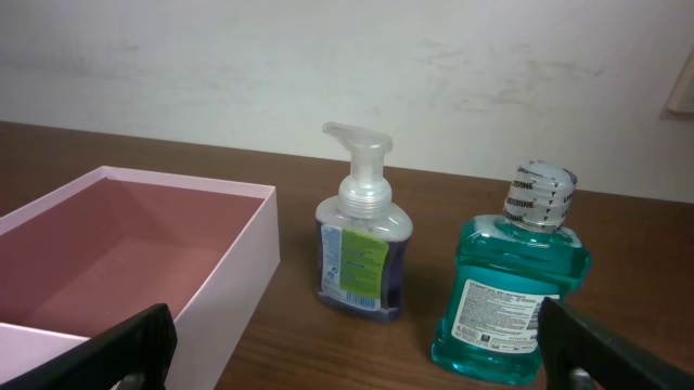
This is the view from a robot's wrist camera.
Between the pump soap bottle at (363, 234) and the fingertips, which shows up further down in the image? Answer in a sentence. The fingertips are further down in the image.
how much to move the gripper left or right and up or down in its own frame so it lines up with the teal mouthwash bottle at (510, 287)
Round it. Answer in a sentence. Aligning the claw with the teal mouthwash bottle at (510, 287) in the gripper's frame takes 4 inches to the right and 3 inches down.
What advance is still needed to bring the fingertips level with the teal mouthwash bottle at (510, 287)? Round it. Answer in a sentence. The teal mouthwash bottle at (510, 287) is 4 inches ahead.
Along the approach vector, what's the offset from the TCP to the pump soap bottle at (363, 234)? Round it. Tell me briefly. Approximately 6 inches.
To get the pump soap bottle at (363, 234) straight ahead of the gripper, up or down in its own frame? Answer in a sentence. In the gripper frame, pointing straight at the pump soap bottle at (363, 234) requires the gripper to move down.
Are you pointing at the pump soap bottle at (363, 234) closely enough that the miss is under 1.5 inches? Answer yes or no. no
